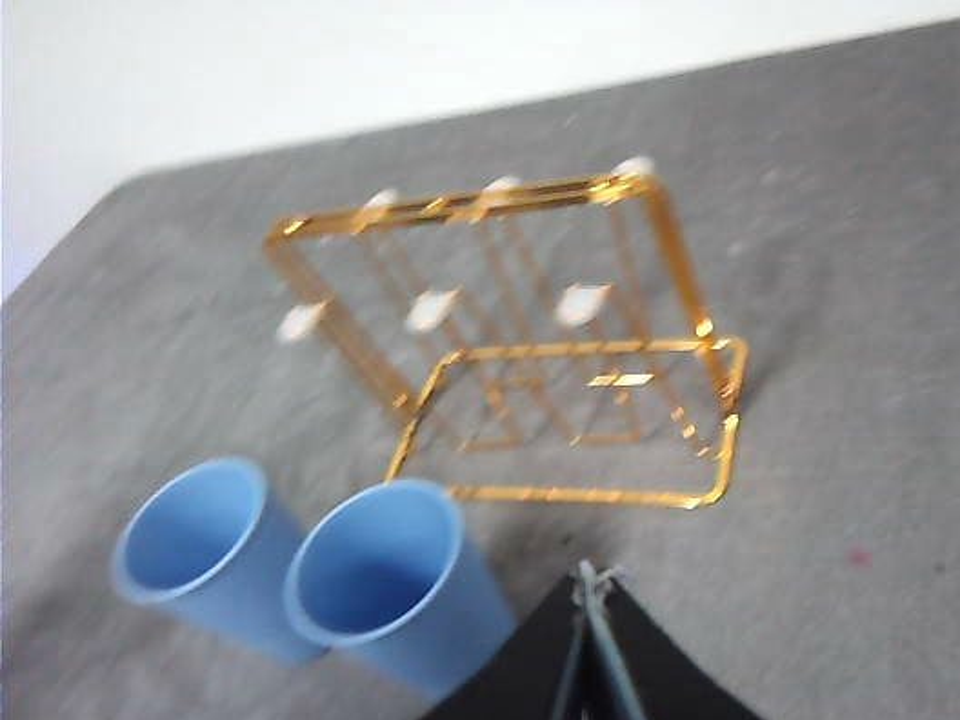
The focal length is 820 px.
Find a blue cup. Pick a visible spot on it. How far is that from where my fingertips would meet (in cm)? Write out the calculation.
Where the fingertips would meet: pixel (595, 591), depth ≈ 13.4 cm
Blue cup: pixel (390, 582), depth ≈ 42.9 cm
Ahead = object depth - fingertip depth = 42.9 - 13.4 = 29.5 cm
Right of the fingertips ≈ -10.8 cm
Down from the fingertips ≈ 5.2 cm
Straight-line distance = sqrt(ahead^2 + right^2 + down^2) = sqrt(29.5^2 + (-10.8)^2 + 5.2^2) = 31.8 cm
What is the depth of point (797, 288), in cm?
53.5
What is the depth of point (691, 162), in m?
0.66
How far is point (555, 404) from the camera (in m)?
0.54
